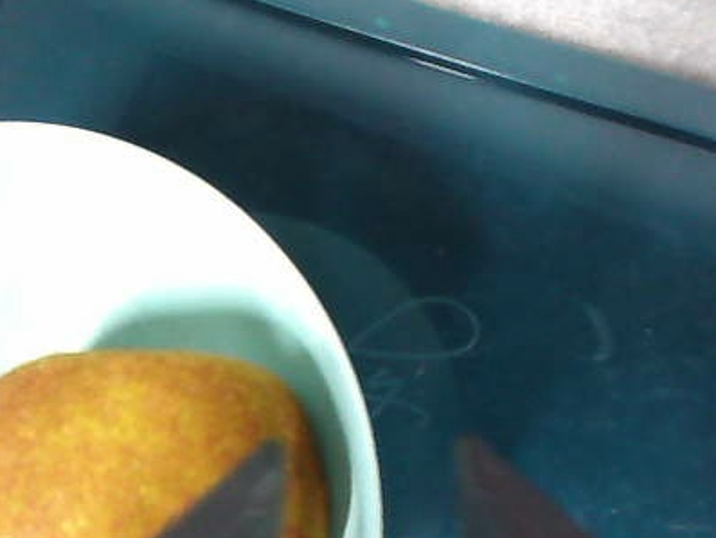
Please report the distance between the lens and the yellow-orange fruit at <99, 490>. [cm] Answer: 12.9 centimetres.
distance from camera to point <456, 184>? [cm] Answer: 17.0 centimetres.
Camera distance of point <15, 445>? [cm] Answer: 13.6 centimetres.
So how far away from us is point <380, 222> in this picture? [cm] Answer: 17.2 centimetres.
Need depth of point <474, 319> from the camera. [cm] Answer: 16.7 centimetres.
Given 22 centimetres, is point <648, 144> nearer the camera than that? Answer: Yep.
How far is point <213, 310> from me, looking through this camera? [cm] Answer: 15.7 centimetres.
